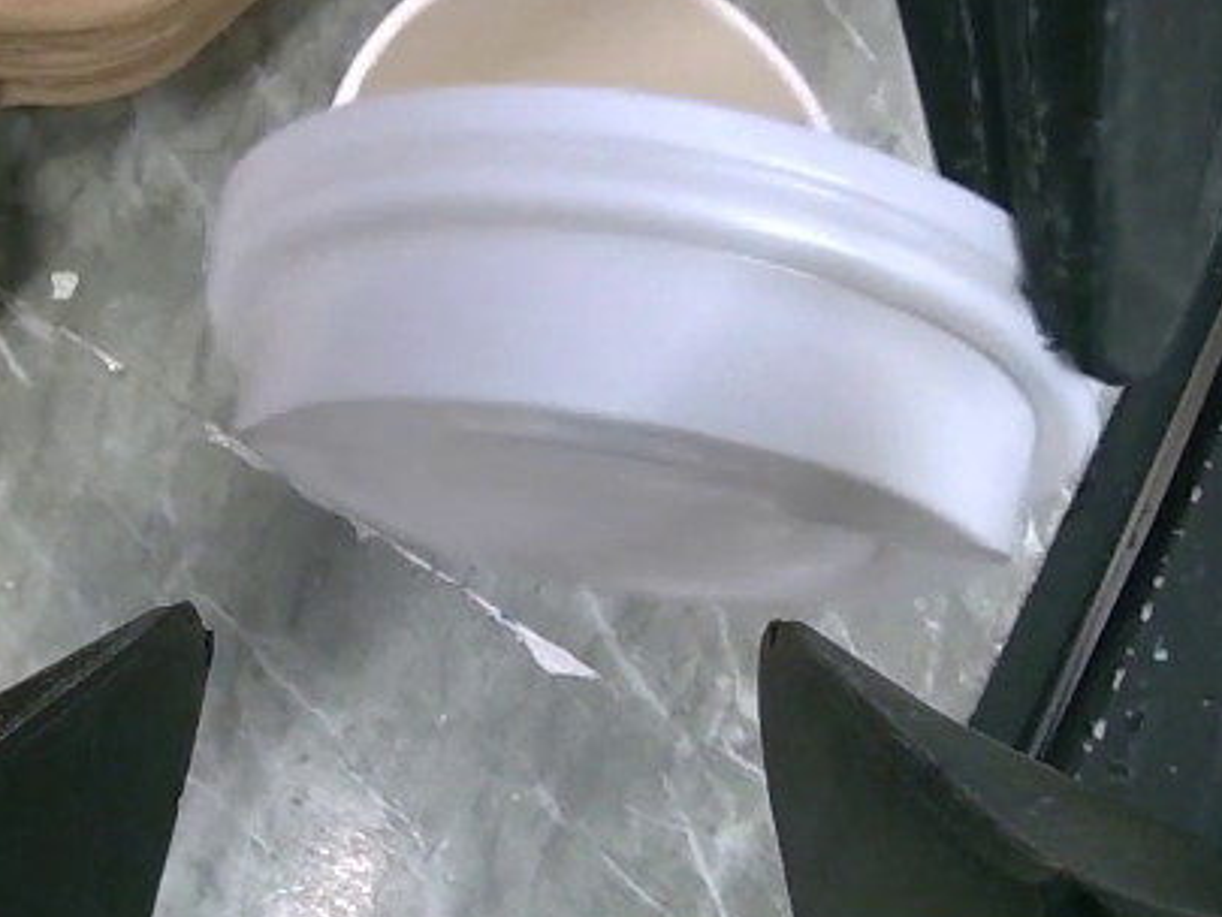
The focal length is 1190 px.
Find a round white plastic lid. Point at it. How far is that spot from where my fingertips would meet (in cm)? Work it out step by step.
Where the fingertips would meet: at (476, 646), depth ≈ 14.9 cm
Round white plastic lid: at (611, 339), depth ≈ 8.6 cm
Ahead = object depth − fingertip depth = 8.6 − 14.9 = -6.3 cm
Right of the fingertips ≈ 1.2 cm
Down from the fingertips ≈ -3.0 cm
Straight-line distance = √(ahead² + right² + down²) = √((-6.3)² + 1.2² + (-3.0)²) = 7.1 cm
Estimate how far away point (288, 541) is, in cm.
26.9
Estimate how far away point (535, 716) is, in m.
0.285
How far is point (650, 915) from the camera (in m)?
0.291
